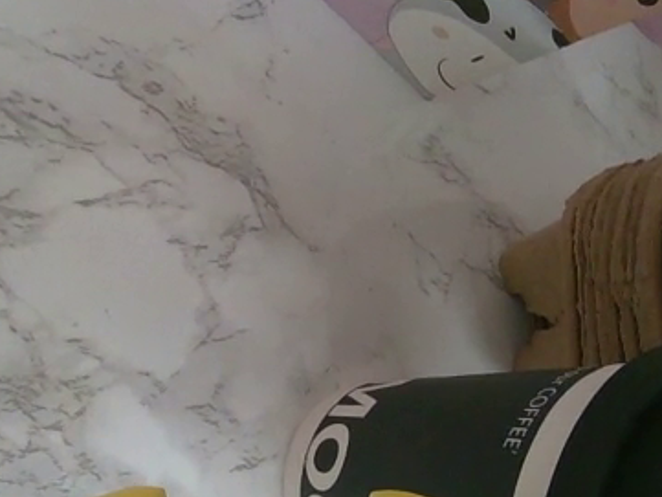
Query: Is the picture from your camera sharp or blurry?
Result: Blurry
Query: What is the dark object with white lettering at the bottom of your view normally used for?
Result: It is a cup normally used for holding coffee.
Query: In this picture, how far from the camera is point (490, 32), in m? Leave out the unit.
Result: 0.232
Query: farther from camera: the cup located at (505, 452) or point (125, 248)?
Result: point (125, 248)
Query: Which has more distance from the camera: point (162, 468) or point (242, 13)?
Result: point (242, 13)
Query: In this image, which is closer: point (17, 277) or point (422, 270)?
Result: point (17, 277)
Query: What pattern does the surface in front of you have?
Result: It has a marble pattern with grey veins on white.
